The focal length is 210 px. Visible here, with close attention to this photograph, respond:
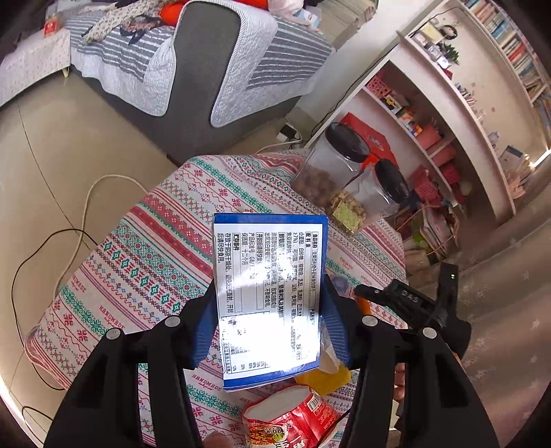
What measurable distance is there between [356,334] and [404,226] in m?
1.190

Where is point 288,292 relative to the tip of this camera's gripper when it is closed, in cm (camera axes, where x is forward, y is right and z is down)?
(-2.2, 0.9, -0.1)

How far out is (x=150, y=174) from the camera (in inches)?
22.33

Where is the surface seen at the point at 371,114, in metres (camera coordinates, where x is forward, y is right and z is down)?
(0.960, 0.551, -0.626)

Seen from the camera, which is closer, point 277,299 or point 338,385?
point 277,299

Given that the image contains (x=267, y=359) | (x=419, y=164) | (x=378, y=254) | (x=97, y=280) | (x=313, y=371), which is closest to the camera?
(x=267, y=359)

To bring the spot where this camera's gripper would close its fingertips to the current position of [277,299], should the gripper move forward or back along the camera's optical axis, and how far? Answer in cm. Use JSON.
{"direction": "back", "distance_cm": 2.5}

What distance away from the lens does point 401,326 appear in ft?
1.367

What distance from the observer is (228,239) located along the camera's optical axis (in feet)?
0.323

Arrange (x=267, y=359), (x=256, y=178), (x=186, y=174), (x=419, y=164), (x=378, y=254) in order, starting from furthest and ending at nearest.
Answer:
(x=419, y=164) > (x=378, y=254) > (x=256, y=178) > (x=186, y=174) > (x=267, y=359)

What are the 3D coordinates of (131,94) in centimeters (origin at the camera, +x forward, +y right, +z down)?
(43.9, -42.0, -40.1)

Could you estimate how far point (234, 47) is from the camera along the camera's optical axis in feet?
0.934

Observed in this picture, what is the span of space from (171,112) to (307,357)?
60.6 centimetres

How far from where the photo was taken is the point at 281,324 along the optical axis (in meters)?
0.107

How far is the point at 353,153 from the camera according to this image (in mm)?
328

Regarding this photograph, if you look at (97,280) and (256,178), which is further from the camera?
(256,178)

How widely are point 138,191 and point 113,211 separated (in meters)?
0.099

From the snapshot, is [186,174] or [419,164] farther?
[419,164]

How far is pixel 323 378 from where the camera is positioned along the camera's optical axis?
0.867ft

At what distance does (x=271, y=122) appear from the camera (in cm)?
94.4

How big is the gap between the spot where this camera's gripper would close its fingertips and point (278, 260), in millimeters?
31

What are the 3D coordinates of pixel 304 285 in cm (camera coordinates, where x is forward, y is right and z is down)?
(11.2, 1.8, 3.1)

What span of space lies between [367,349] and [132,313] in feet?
0.837

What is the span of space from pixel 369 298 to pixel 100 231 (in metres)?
0.607

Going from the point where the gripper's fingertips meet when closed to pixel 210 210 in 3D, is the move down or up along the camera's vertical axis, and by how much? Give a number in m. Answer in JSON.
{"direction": "up", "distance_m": 0.063}

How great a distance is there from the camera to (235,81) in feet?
1.244

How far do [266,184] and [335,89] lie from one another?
0.887 meters
